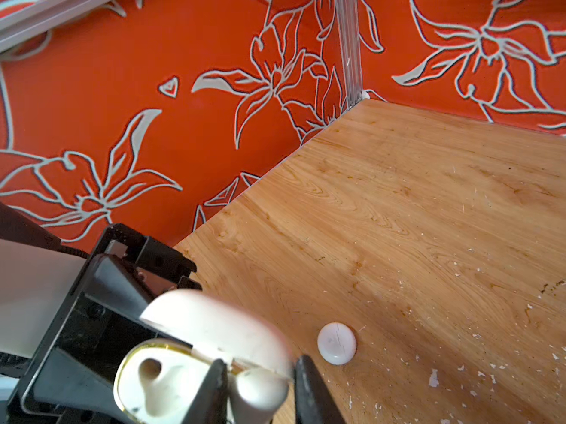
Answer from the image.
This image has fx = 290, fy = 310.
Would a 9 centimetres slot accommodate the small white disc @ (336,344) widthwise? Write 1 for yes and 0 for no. 1
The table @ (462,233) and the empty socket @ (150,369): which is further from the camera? the table
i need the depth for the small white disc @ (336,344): 37.4 centimetres
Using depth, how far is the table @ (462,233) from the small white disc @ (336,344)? 26.0 centimetres
